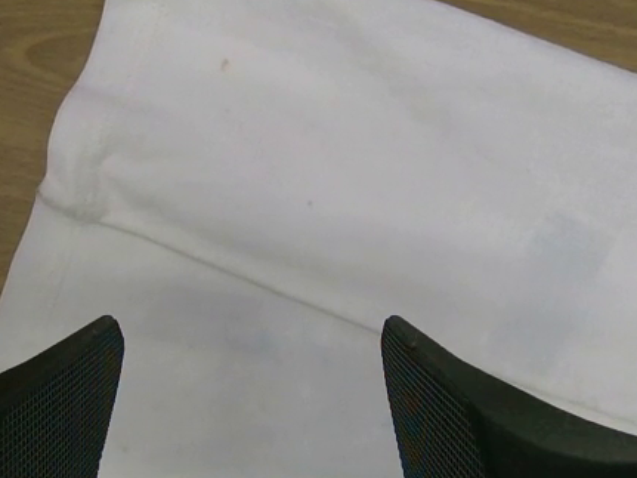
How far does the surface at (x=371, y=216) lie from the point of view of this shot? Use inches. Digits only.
9.0
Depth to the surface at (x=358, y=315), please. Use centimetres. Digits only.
22.8
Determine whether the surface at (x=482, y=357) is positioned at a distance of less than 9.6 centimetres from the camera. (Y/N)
N
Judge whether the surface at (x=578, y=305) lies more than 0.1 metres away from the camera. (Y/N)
Y
